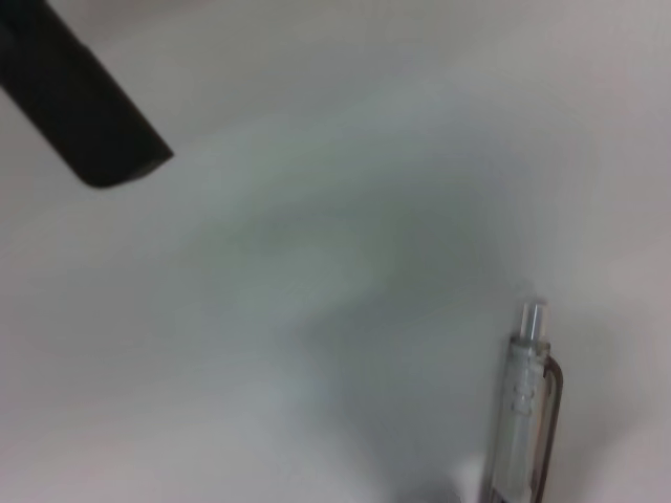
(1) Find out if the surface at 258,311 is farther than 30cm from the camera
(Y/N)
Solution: N
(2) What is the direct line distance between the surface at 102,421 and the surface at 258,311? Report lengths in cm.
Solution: Around 5.7cm
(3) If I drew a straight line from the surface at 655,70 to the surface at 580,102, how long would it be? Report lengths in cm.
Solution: Around 2.3cm
